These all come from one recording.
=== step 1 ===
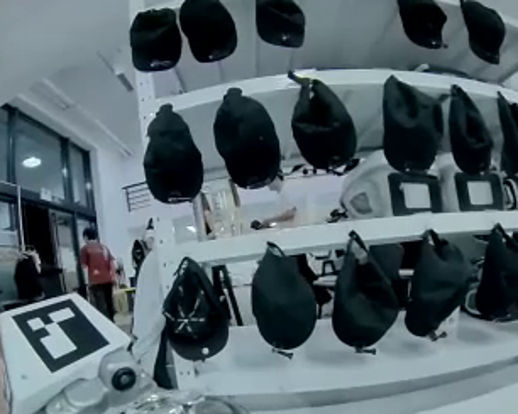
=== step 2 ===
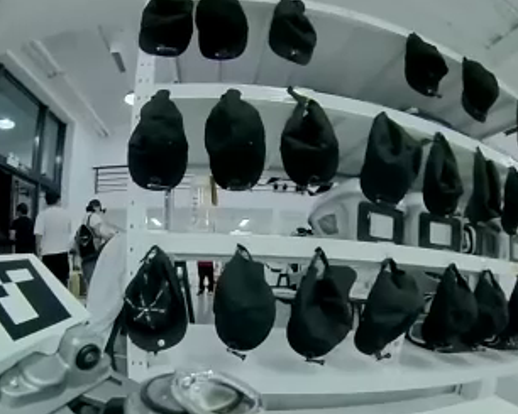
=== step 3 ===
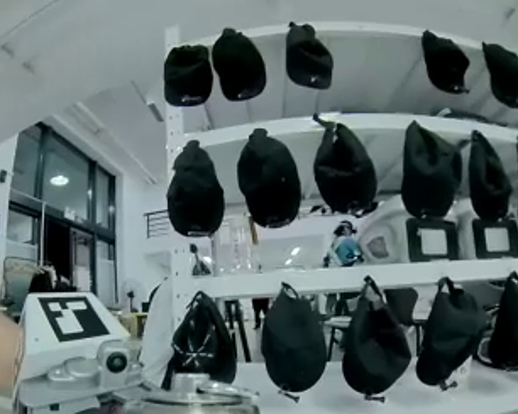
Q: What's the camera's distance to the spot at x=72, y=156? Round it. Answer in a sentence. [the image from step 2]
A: The photo places the spot at x=72, y=156 at a depth of 5.2 meters.
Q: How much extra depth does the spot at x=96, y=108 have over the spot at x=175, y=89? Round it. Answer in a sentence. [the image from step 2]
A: How much farther the spot at x=96, y=108 is than the spot at x=175, y=89 from the camera: 4.6 meters.
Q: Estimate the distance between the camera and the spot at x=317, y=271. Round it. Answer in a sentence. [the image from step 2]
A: The spot at x=317, y=271 has a depth from the camera of 0.6 meters.
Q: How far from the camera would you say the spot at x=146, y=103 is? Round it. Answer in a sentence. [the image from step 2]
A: The distance from the camera to the spot at x=146, y=103 is 0.6 meters.
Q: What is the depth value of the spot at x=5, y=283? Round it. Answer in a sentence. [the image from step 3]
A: Relative to the camera, the spot at x=5, y=283 sits at a depth of 2.3 meters.
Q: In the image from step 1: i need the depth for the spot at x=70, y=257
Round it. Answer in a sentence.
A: The depth of the spot at x=70, y=257 is 4.2 meters.
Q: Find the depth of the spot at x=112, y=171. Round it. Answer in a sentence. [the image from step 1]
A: Relative to the camera, the spot at x=112, y=171 sits at a depth of 6.2 meters.
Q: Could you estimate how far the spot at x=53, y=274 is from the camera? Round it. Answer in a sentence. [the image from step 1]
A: Relative to the camera, the spot at x=53, y=274 sits at a depth of 3.0 meters.
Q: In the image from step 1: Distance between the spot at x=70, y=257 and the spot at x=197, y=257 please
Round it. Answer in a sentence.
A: The direct distance between the spot at x=70, y=257 and the spot at x=197, y=257 works out to 5.1 meters.
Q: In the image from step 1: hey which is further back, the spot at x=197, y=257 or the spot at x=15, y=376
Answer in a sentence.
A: Of the pair the spot at x=197, y=257 and the spot at x=15, y=376, the one farther out is the spot at x=197, y=257.
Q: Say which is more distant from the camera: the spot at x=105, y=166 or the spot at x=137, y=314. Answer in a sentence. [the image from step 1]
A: Measured from the camera, the farther of the spot at x=105, y=166 and the spot at x=137, y=314 is the spot at x=105, y=166.
